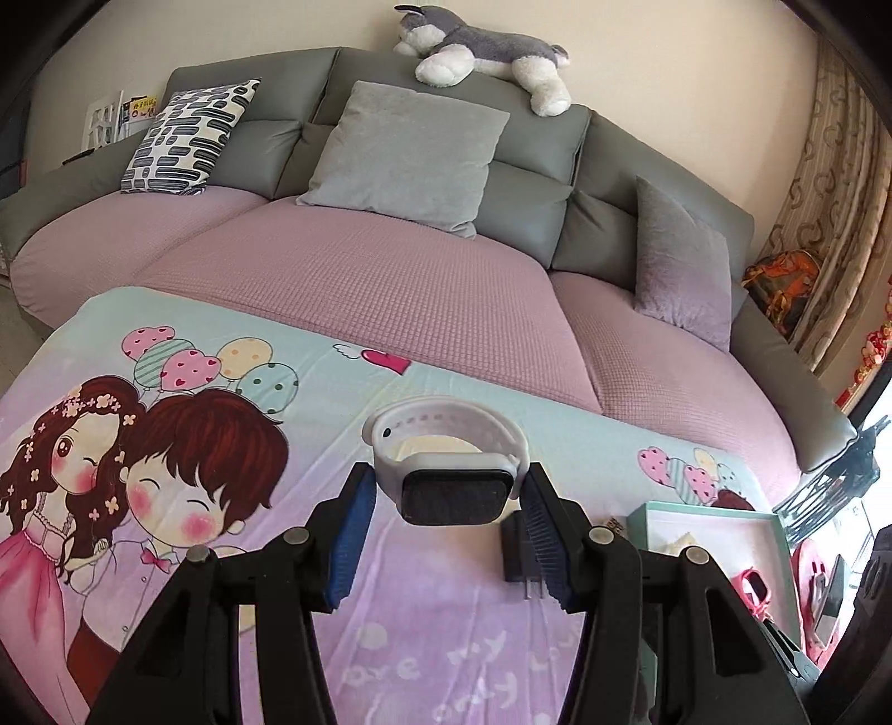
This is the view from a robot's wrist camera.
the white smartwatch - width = 52 mm.
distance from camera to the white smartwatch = 105 mm.
